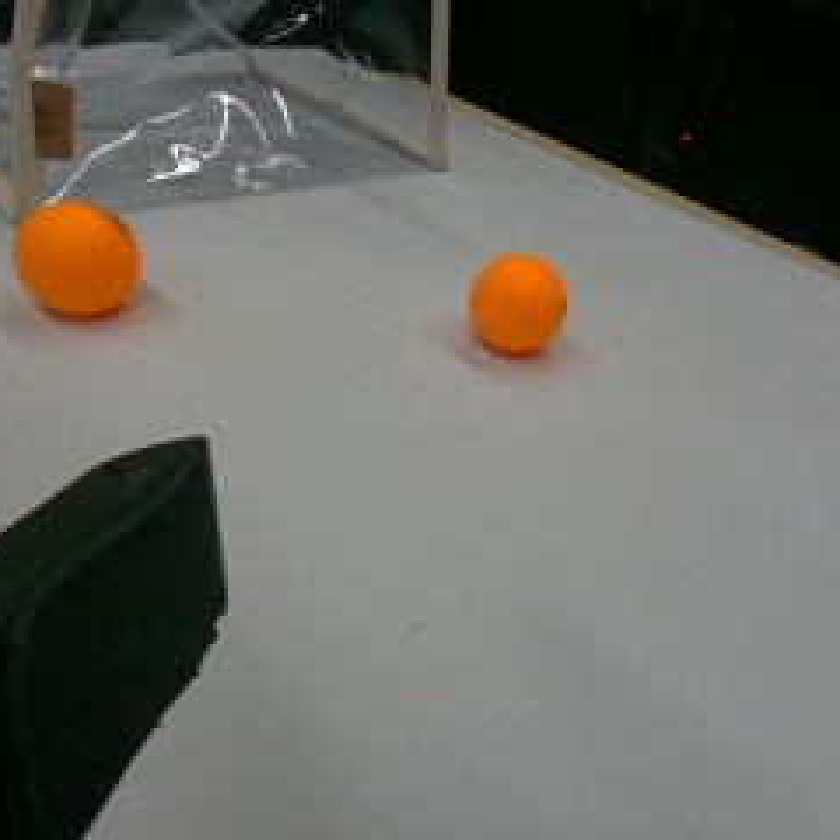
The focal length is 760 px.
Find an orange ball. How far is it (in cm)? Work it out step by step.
Position in the image: (75, 239)
Edge pixels: (77, 201), (77, 316)
Span in pixels = 316 - 201 = 115 px
Actual span ~ 4.0 cm
Depth = focal length * actual span / span in pixels = 760 * 4.0 / 115 = 26.4 cm
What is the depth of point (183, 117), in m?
0.469
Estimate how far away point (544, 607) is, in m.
0.211
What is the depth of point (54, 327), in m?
0.269
